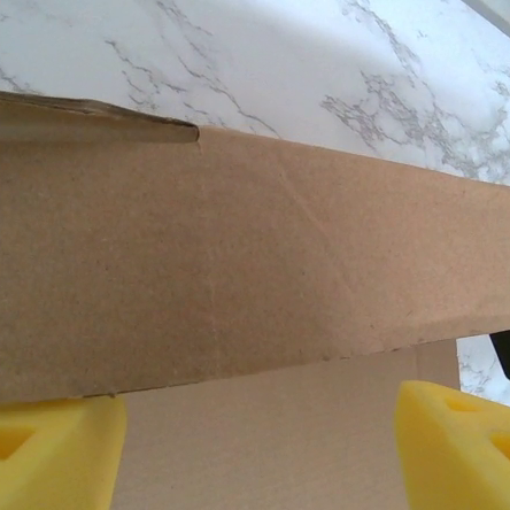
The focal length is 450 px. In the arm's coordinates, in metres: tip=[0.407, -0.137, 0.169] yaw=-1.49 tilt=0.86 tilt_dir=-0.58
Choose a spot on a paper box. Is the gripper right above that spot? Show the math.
Paper box: pixel (259, 264)
Where the gripper would land: (81, 352)
Gap right in the image ≈ -0.005 m (as if seen from straight overhead; perspective puts the point's pixel right of the landing spot)
Gap up in the image ≈ 0.028 m
Image right, in the arm's axes = (cos(yaw), sin(yaw)) = (cos(-1.49), sin(-1.49)) = (0.081, -0.997)
Image up, in the arm's axes = (-sin(yaw), cos(yaw)) = (0.997, 0.081)
Move = gap right × image right + gap up × image up = -0.005 × (0.081, -0.997) + 0.028 × (0.997, 0.081) = (0.028, 0.007) m
Target = tip + move = (0.407, -0.137) + (0.028, 0.007) = (0.435, -0.130) m
Length of the move = √(0.028² + 0.007²) = 0.029 m
Lined up (within 0.02 m)? 0.029 ≥ 0.02, so no
